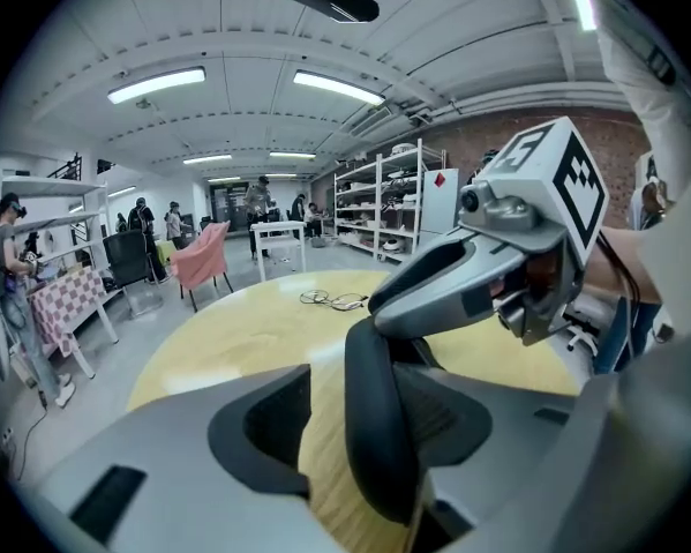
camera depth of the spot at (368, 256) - 3.66 meters.
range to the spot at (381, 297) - 0.15 meters.
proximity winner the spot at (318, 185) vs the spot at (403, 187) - The spot at (403, 187).
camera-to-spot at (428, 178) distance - 2.05 meters.
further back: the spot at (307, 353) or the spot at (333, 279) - The spot at (333, 279).
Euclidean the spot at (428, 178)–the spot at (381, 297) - 2.57 meters.
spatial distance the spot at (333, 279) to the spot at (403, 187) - 2.96 meters.
